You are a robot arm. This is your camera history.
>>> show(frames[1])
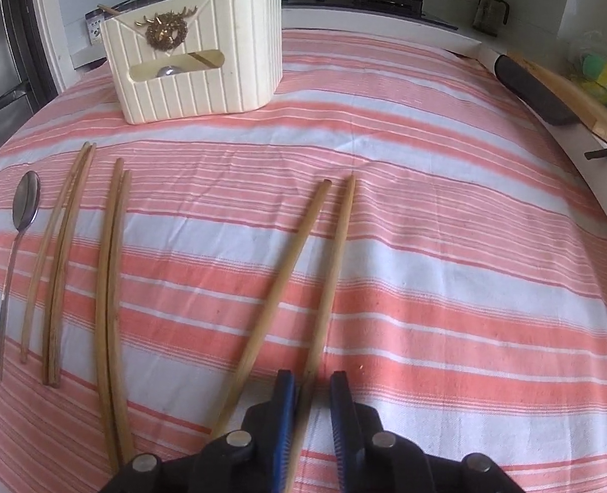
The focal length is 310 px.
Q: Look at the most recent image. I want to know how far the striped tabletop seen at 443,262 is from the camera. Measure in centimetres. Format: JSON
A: {"result_cm": 15.9}
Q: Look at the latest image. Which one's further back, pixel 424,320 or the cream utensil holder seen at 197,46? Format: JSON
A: {"result": "cream utensil holder seen at 197,46"}
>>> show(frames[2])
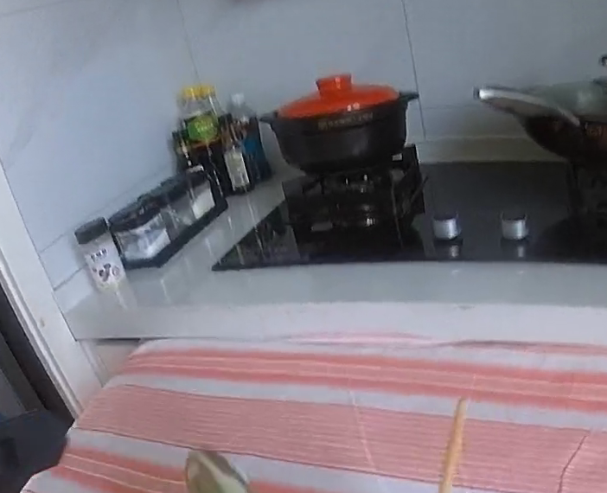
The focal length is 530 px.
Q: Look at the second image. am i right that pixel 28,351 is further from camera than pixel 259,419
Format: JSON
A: {"result": true}
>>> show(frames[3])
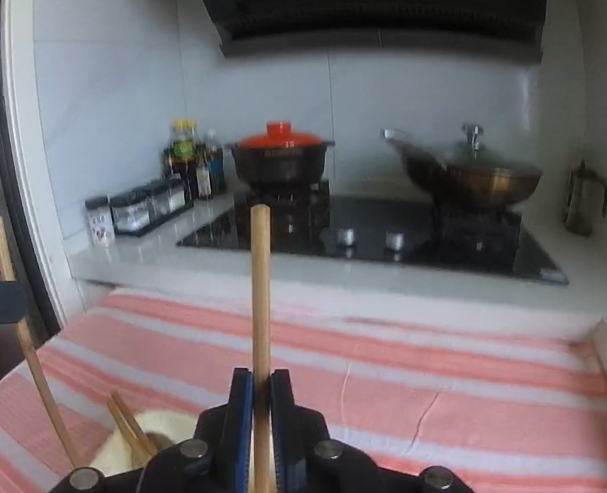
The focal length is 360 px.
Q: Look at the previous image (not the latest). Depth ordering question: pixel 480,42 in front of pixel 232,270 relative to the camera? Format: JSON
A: {"result": false}
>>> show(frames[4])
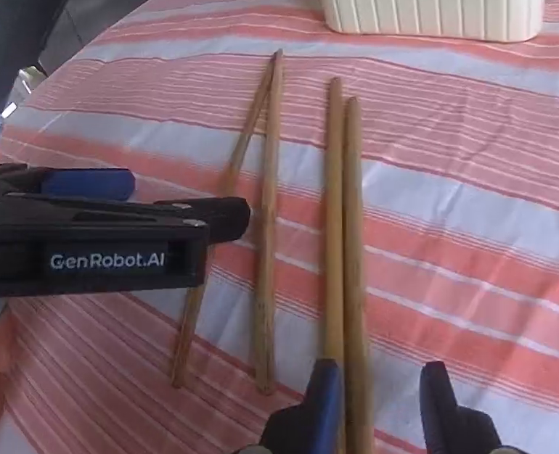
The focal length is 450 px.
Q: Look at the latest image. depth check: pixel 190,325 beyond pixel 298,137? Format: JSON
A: {"result": false}
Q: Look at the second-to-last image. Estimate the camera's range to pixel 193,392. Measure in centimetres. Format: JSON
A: {"result_cm": 38.5}
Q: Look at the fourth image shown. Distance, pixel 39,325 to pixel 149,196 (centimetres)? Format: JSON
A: {"result_cm": 9.2}
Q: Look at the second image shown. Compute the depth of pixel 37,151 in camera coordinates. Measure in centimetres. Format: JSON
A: {"result_cm": 78.0}
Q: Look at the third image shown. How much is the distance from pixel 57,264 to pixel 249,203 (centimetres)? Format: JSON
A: {"result_cm": 45.4}
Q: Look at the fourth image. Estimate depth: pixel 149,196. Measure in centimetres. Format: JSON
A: {"result_cm": 24.2}
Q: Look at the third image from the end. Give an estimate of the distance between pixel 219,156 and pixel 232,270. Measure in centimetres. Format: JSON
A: {"result_cm": 42.0}
